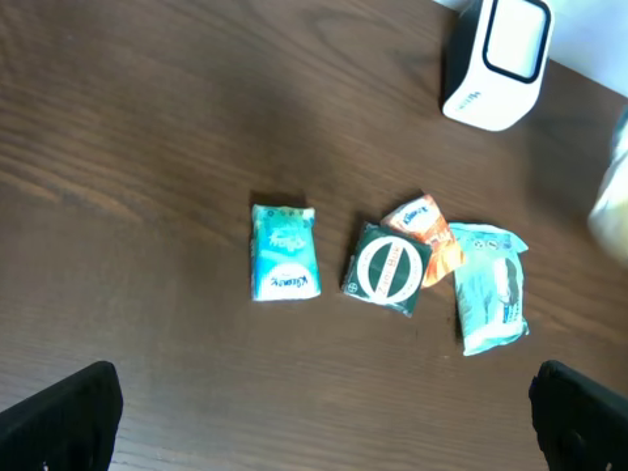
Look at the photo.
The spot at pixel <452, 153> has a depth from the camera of 45.3 cm.
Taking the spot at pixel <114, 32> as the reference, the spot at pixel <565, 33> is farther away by 14.4 cm.
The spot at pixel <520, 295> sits 39.1 cm from the camera.
